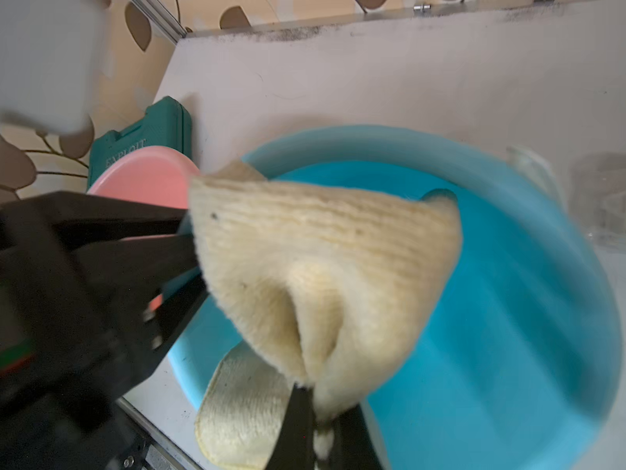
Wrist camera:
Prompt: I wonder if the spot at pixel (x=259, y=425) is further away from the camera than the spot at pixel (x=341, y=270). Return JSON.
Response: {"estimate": true}

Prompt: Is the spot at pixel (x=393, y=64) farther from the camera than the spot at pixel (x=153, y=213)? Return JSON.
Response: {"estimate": true}

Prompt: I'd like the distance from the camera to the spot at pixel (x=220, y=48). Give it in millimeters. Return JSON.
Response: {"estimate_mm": 589}

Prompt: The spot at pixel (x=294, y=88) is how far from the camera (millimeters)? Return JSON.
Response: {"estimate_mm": 476}

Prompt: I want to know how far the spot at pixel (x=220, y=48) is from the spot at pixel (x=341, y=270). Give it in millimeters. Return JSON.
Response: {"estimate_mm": 693}

